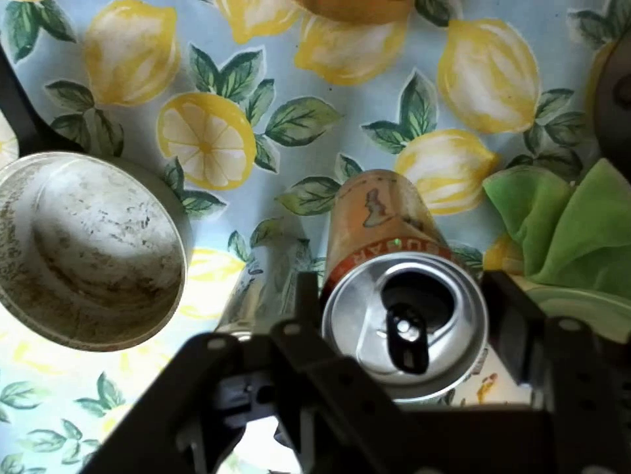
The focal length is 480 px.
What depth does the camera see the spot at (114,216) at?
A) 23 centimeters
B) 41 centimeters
B)
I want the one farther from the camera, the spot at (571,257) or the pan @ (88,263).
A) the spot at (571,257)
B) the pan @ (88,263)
B)
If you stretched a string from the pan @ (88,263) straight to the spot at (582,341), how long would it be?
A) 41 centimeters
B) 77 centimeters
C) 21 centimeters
A)
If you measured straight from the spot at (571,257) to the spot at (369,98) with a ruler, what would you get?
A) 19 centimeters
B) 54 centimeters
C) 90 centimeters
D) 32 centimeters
A)
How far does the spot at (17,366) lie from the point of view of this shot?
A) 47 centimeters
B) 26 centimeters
A)
